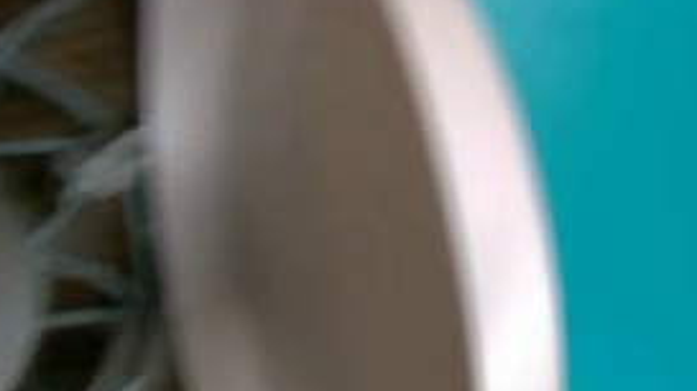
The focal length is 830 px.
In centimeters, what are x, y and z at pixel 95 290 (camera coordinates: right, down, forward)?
(-7.5, 3.0, 27.5)

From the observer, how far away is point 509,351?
0.358 feet

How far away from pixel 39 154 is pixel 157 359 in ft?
0.233

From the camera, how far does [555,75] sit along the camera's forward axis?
0.969 ft

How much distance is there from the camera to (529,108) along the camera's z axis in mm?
296

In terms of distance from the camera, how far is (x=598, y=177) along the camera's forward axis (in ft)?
0.995

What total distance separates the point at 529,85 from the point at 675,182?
0.072 metres

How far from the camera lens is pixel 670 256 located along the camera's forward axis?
12.28 inches

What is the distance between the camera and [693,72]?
30.2cm

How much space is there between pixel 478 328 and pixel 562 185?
0.669ft

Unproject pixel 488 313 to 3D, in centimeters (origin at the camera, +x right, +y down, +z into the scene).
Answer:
(1.9, 1.6, 10.9)

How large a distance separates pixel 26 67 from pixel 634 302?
0.221m

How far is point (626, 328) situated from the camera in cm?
31.5

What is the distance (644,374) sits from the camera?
0.319 meters

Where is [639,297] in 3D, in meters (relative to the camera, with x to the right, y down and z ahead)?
(0.114, 0.040, 0.313)

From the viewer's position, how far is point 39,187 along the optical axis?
26.9 centimetres
